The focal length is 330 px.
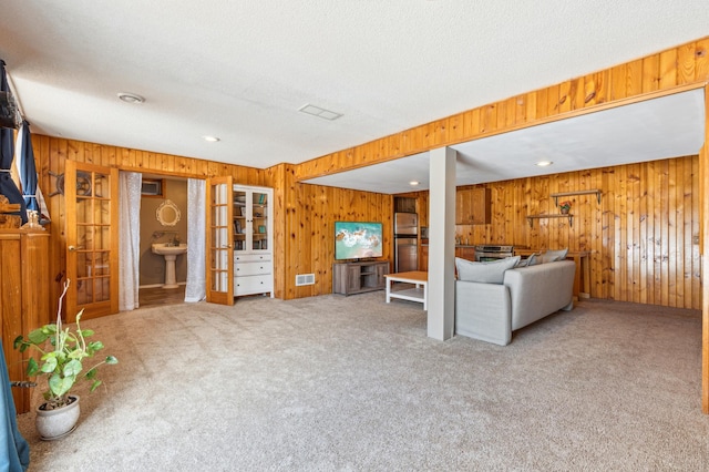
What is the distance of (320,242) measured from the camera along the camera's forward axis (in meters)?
6.03

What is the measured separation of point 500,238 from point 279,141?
4758mm

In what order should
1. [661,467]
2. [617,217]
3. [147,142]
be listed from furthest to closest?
1. [617,217]
2. [147,142]
3. [661,467]

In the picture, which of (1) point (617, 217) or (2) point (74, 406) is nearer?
(2) point (74, 406)

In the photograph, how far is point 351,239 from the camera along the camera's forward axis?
6426 mm

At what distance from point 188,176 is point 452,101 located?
13.5ft

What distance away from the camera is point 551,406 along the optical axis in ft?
6.59

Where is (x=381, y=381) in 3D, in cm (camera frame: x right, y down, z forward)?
(19, 104, 234)

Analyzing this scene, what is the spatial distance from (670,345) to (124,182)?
6.72m

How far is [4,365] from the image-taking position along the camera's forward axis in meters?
1.38

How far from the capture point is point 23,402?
1.94m

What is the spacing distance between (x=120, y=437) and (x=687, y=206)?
672cm

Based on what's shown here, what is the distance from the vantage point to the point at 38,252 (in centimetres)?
223

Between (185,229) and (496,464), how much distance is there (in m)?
7.20

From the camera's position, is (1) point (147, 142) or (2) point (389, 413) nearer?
(2) point (389, 413)

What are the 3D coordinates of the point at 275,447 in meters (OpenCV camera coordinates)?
(-0.39, 1.05, 1.63)

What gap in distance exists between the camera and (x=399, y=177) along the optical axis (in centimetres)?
536

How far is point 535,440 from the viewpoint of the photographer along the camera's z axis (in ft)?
5.49

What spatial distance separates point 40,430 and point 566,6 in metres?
3.46

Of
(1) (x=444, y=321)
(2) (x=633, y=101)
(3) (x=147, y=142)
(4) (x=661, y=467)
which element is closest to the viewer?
(4) (x=661, y=467)

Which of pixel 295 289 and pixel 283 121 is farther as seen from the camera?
pixel 295 289

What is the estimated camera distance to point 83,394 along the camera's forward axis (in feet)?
7.06

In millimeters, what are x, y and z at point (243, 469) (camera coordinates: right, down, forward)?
(-500, 1047, 1471)
